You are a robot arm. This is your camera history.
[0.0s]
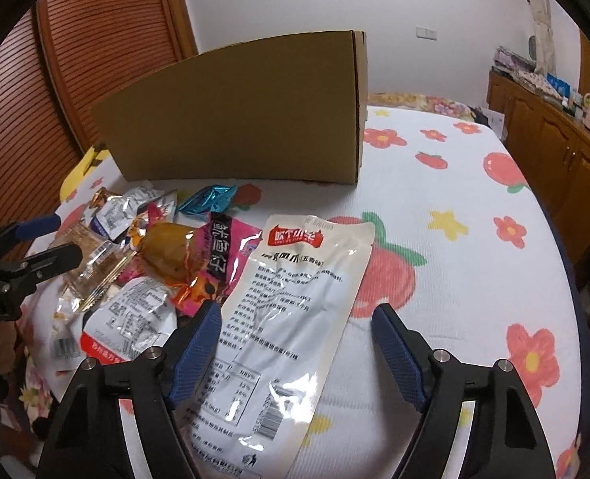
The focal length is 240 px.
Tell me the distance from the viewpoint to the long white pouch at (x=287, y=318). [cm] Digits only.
11.2
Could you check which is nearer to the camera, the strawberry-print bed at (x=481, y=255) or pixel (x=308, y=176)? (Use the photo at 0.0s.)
strawberry-print bed at (x=481, y=255)
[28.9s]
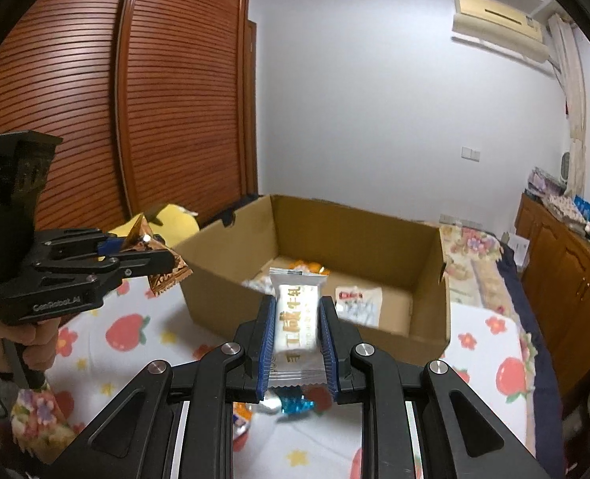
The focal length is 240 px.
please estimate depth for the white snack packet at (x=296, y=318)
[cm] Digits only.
10.5
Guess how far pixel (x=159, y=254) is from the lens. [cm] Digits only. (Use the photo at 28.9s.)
15.2
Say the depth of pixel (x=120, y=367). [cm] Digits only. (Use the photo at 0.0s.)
5.6
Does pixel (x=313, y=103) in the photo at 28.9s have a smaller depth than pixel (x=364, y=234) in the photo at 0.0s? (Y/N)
N.
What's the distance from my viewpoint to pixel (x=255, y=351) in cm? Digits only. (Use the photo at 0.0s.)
10.2
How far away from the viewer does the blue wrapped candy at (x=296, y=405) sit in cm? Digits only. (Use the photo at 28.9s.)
19.9
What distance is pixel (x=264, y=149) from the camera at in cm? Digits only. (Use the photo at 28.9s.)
228.6
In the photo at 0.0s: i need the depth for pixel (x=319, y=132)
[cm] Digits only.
16.2
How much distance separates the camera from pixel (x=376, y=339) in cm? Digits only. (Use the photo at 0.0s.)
11.0
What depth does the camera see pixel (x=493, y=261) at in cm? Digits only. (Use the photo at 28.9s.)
90.6
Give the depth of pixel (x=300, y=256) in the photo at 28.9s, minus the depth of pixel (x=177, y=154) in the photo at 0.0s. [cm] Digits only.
25.0
